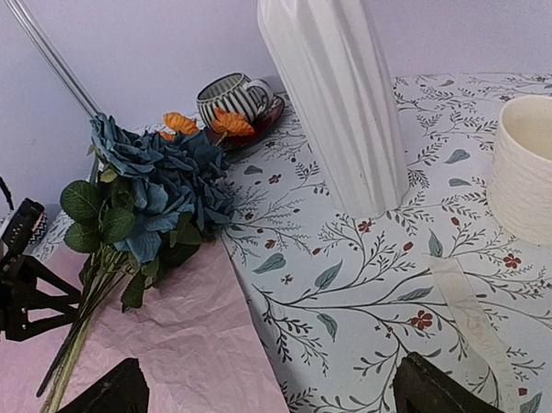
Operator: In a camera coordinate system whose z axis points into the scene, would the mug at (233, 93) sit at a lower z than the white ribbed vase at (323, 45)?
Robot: no
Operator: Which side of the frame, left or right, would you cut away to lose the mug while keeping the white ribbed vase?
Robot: left
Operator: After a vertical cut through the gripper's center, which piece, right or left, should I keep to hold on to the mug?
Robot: left
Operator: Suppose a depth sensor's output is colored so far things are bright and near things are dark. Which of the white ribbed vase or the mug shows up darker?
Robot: the white ribbed vase
